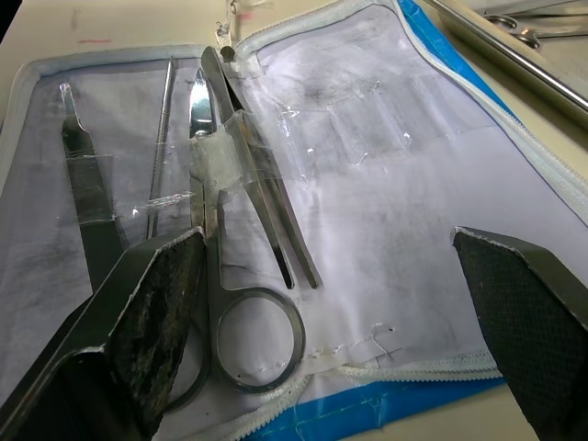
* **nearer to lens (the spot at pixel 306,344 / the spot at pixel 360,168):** The spot at pixel 306,344
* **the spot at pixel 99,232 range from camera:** 0.10 m
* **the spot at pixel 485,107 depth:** 0.13 m
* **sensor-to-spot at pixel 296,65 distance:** 0.15 m
